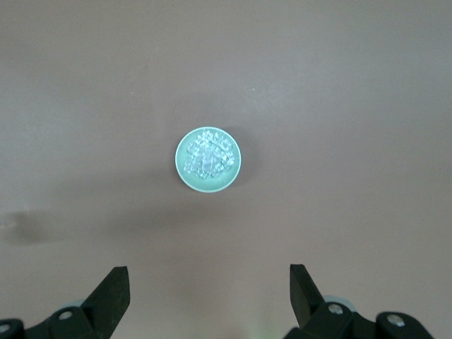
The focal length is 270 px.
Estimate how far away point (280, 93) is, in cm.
58.7
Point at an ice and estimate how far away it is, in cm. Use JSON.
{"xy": [207, 156], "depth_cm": 58.5}
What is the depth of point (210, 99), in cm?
59.0
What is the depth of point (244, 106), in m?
0.592
